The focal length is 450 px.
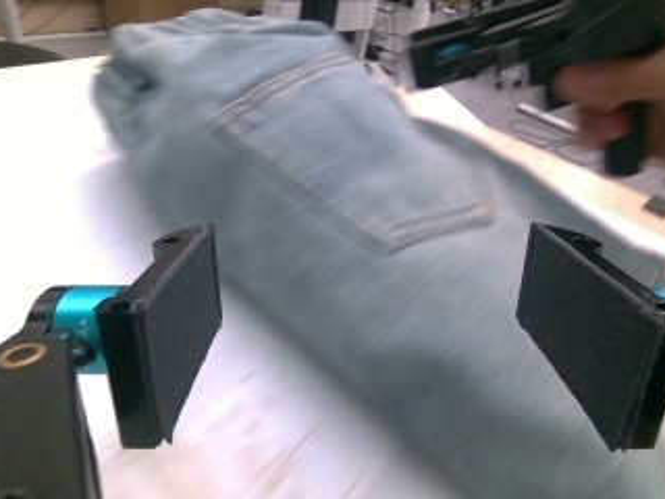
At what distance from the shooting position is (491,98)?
2.668 m

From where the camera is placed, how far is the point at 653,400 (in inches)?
2.84

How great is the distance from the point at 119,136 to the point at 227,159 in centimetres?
8.3

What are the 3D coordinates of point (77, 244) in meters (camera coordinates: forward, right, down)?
(0.219, -0.124, -0.003)

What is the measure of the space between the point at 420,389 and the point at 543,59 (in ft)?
0.546

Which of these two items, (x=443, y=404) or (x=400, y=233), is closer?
(x=443, y=404)

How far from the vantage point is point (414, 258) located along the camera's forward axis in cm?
17.9

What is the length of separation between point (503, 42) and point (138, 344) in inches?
8.50

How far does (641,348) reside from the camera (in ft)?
0.236

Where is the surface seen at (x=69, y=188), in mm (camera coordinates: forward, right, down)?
(250, -147, -34)

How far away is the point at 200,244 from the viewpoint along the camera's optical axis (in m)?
0.095

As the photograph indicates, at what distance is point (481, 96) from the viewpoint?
2.656m

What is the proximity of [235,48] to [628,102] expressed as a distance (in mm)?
210

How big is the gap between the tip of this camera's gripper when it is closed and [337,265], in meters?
0.069

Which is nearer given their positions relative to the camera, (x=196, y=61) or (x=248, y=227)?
(x=248, y=227)

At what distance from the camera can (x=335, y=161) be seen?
19.9 cm

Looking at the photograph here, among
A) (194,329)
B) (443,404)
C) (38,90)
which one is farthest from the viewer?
(38,90)

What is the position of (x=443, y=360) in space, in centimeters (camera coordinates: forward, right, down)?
(16.2, 4.0, 4.0)

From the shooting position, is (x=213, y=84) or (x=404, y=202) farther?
(x=213, y=84)

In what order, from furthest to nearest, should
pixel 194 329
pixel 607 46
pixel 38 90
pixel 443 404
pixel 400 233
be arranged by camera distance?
pixel 38 90
pixel 607 46
pixel 400 233
pixel 443 404
pixel 194 329

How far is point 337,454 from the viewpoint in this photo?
163 mm

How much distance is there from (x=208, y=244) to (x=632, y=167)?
26.4 cm

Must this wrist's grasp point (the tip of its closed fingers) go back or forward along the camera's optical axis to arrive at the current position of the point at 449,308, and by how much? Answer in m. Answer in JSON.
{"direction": "forward", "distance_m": 0.057}

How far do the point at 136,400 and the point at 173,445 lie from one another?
94 millimetres

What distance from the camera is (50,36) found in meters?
2.159

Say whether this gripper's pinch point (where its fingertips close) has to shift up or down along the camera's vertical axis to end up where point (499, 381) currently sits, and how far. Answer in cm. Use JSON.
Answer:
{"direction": "down", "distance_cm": 3.9}

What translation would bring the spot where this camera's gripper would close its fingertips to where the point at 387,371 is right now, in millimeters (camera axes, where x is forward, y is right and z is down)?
(56, 12, 38)
